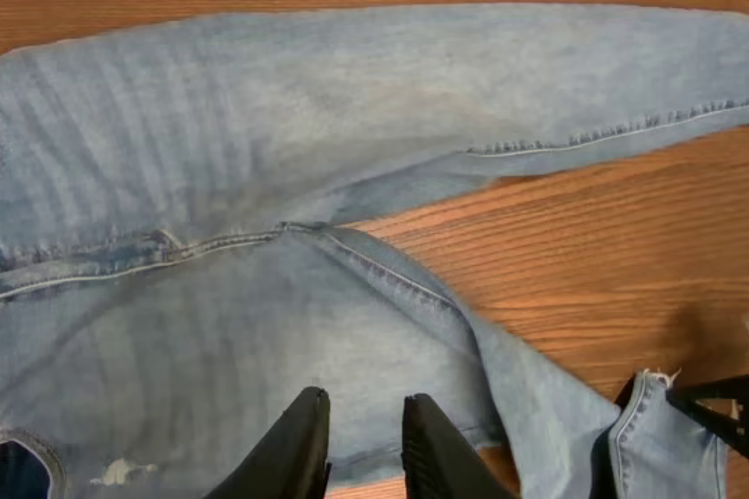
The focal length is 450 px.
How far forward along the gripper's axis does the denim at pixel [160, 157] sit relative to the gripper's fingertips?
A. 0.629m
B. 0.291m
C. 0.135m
B
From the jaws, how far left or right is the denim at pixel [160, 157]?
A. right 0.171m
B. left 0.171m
B
